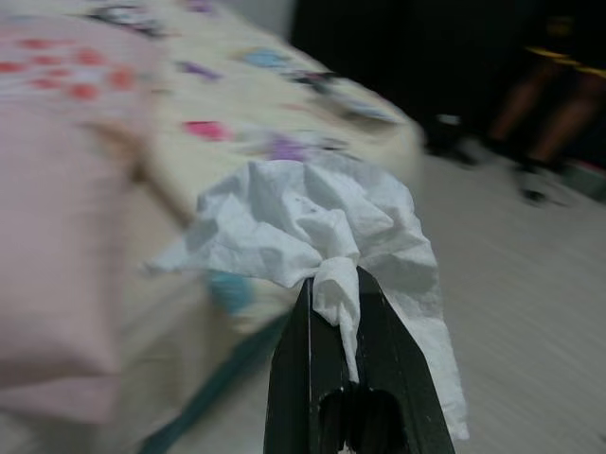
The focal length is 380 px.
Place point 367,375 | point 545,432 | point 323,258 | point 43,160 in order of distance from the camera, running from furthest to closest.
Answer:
1. point 545,432
2. point 43,160
3. point 323,258
4. point 367,375

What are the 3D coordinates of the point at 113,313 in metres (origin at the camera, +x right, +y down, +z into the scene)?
(-0.193, 0.094, 0.392)

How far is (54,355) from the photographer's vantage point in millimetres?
355

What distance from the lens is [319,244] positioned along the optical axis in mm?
114

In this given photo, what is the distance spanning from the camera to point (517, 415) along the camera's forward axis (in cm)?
93.0

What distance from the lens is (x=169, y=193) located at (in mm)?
574

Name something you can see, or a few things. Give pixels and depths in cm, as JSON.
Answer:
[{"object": "crumpled white tissue", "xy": [312, 221], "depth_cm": 11.7}]

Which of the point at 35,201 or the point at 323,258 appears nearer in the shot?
the point at 323,258

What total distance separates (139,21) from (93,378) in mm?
936

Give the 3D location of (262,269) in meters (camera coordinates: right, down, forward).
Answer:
(-0.012, 0.014, 0.116)

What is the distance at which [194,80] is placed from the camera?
0.87 m

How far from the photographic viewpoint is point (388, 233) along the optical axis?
121 millimetres

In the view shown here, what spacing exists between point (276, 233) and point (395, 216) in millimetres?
37

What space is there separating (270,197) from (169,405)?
64.2cm

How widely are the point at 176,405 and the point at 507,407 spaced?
0.78m

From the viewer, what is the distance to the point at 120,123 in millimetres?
520

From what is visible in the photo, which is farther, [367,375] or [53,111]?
[53,111]

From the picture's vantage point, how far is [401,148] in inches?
36.01
